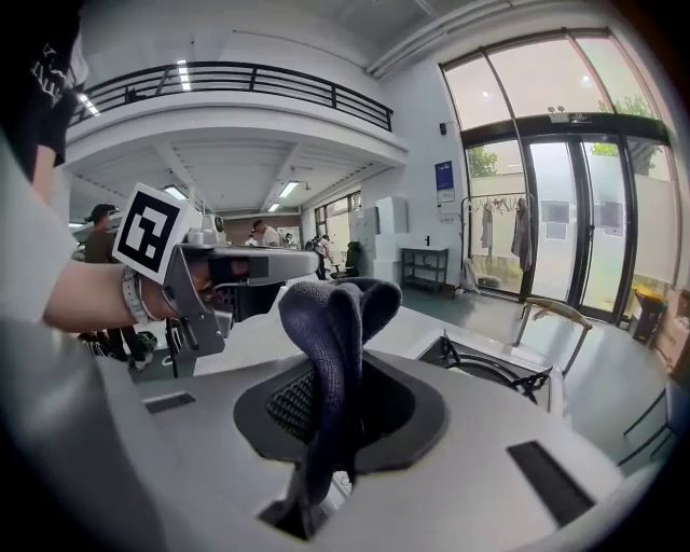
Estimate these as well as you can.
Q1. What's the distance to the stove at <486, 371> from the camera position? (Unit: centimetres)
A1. about 17.8 centimetres

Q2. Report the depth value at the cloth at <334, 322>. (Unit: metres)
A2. about 0.082 metres

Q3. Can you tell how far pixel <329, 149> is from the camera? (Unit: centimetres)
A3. about 255.6 centimetres

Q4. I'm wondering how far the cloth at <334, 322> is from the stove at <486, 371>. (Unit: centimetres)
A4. about 26.8 centimetres

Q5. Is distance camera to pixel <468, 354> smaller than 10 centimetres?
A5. no

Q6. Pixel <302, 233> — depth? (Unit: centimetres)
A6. about 563.3 centimetres

